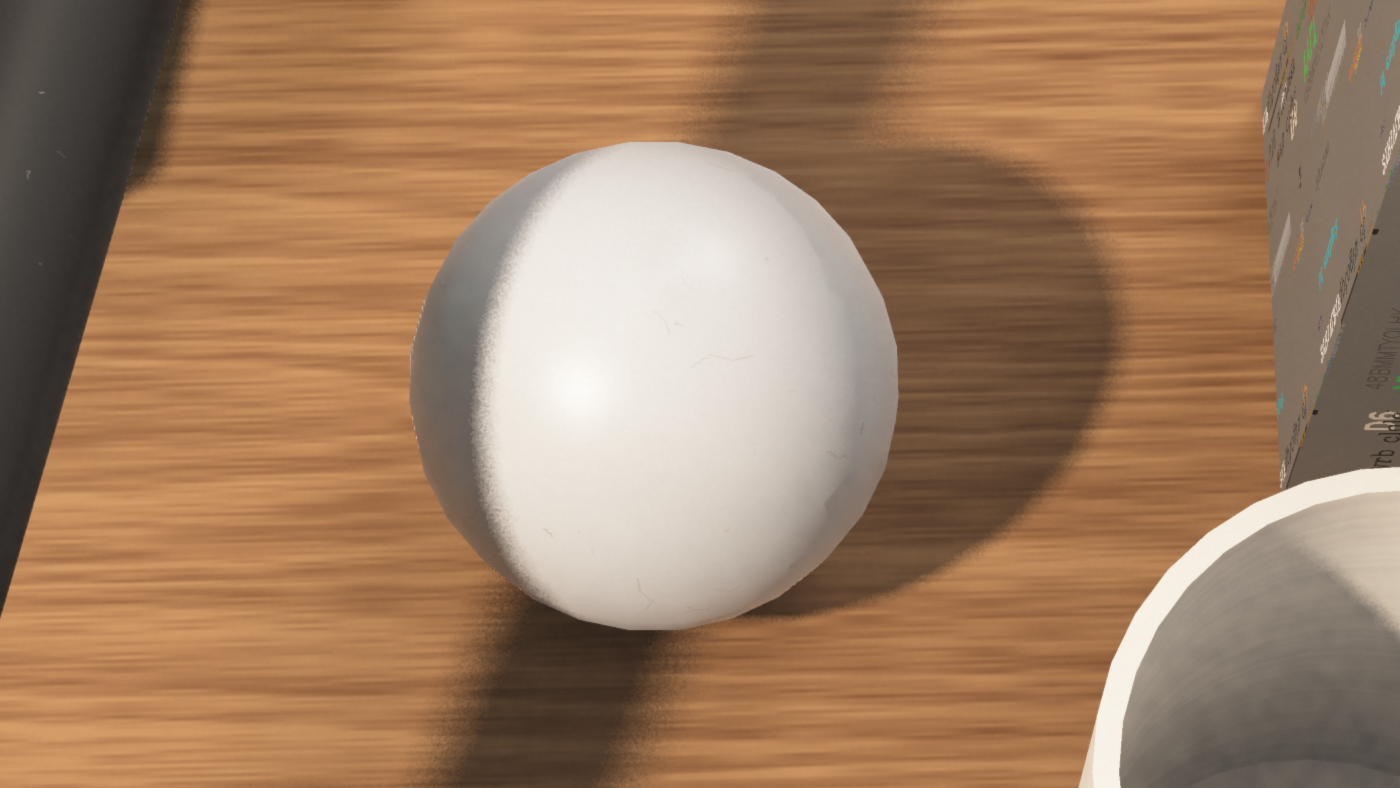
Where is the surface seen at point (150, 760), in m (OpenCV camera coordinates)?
(-0.077, 0.051, 0.607)

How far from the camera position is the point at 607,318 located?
56.2cm

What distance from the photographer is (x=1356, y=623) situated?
554mm

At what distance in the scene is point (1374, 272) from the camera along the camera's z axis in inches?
21.65

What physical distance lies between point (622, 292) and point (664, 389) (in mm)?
14

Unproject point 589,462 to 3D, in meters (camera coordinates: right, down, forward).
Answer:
(-0.014, 0.009, 0.563)

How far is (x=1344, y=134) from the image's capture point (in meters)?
0.563

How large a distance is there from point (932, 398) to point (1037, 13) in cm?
6.5

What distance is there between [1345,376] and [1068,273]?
0.221ft

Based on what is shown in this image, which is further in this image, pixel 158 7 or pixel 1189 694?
pixel 1189 694

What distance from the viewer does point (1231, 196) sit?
2.107 ft

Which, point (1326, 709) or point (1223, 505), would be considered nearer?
point (1326, 709)

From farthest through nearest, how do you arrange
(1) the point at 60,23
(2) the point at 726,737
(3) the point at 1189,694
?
(2) the point at 726,737, (3) the point at 1189,694, (1) the point at 60,23

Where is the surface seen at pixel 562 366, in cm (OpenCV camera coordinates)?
(-1.8, -0.4, 56.2)

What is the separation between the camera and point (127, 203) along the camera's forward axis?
64.1 cm

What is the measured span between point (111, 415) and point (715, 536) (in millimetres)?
107

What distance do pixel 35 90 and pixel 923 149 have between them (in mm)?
183

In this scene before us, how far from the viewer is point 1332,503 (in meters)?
0.513

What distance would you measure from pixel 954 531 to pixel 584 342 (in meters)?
0.083

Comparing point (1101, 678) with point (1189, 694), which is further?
point (1101, 678)

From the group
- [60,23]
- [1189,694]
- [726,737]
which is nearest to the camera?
[60,23]

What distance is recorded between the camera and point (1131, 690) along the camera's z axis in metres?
0.510

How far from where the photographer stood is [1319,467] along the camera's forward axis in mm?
609
